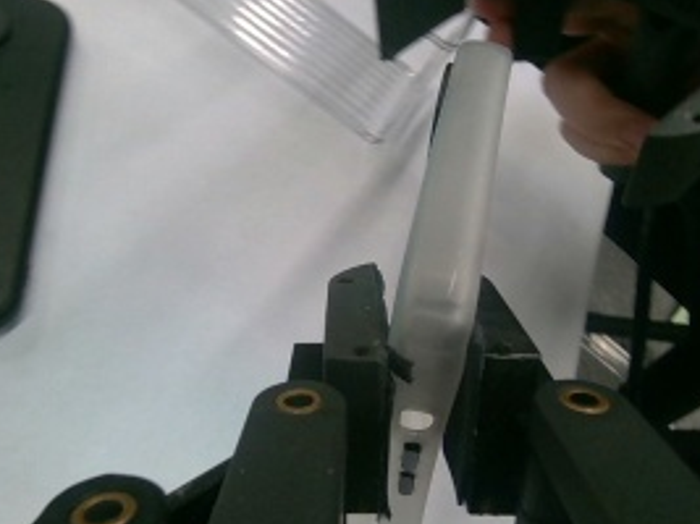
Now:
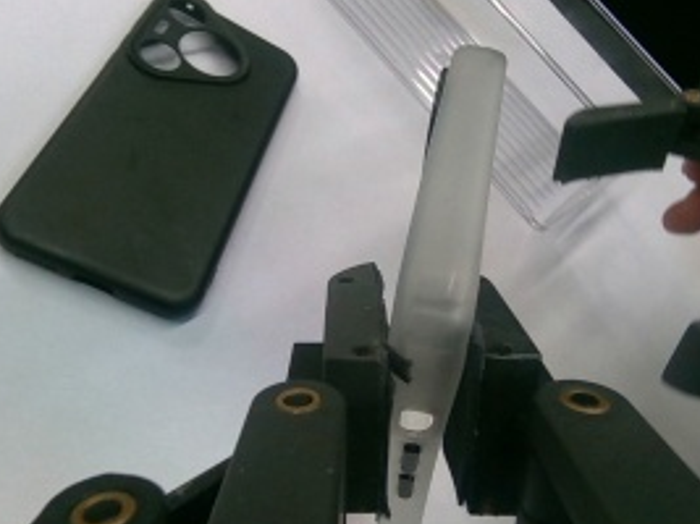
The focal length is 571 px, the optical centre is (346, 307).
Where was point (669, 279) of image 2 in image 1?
[509, 162]
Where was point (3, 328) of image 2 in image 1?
out of view
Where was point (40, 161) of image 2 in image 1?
out of view
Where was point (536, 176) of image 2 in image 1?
[360, 89]
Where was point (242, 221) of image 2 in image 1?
[48, 203]
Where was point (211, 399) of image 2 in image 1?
[62, 405]
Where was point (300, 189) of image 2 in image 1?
[108, 154]
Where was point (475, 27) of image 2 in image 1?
out of view
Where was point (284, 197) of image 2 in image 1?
[92, 166]
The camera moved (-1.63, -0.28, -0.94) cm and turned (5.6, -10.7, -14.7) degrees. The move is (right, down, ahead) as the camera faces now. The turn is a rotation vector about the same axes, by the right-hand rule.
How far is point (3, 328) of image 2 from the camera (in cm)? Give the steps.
In image 1: out of view, so can't triangulate
Depth by eye ≈ 19.1 cm
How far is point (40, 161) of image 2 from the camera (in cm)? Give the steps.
In image 1: out of view, so can't triangulate
Depth by eye ≈ 21.2 cm
